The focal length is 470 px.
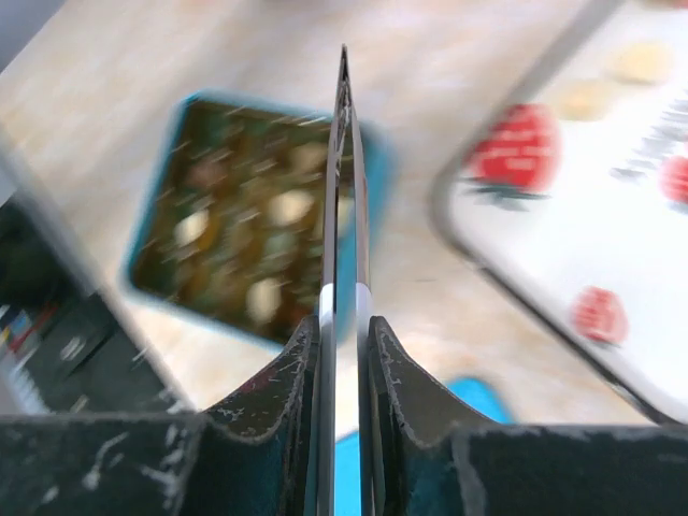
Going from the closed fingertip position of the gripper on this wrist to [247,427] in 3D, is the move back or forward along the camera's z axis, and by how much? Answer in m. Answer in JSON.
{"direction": "back", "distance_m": 0.081}

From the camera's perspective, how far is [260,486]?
0.05 m

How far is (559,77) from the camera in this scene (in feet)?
1.20

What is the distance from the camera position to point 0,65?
572mm

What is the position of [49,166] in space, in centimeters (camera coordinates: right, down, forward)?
(-31.6, -9.9, 50.8)

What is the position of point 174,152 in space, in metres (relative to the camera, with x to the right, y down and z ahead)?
(-0.144, -0.090, 0.401)

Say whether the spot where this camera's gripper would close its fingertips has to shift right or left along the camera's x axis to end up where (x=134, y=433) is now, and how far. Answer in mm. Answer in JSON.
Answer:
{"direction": "left", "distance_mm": 17}

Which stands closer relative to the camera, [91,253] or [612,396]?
[612,396]

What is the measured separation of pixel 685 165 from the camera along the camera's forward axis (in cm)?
33.4

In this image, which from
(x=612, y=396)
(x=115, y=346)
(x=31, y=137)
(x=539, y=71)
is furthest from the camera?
(x=31, y=137)

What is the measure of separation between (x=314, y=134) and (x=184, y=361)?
0.768ft

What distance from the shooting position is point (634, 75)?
13.76 inches

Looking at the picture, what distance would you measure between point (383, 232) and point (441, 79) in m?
0.14

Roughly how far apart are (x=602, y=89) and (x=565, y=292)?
0.537 feet

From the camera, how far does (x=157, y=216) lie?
0.40 m

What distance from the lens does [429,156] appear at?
39.3 cm

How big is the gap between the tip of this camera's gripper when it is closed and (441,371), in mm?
238

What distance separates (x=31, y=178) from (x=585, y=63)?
0.56 meters

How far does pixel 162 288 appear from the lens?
0.40 m

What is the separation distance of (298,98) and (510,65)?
19.0 centimetres

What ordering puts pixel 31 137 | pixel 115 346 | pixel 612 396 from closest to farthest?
pixel 612 396
pixel 115 346
pixel 31 137

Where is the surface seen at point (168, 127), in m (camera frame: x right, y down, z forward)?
(-0.176, -0.131, 0.472)

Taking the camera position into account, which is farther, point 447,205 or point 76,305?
point 76,305

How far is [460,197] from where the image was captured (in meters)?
0.38

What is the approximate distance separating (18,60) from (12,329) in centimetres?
31.0

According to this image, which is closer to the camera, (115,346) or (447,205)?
(447,205)

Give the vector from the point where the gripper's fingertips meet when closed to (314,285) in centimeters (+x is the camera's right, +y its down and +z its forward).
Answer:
(-2.5, 0.0, 22.2)
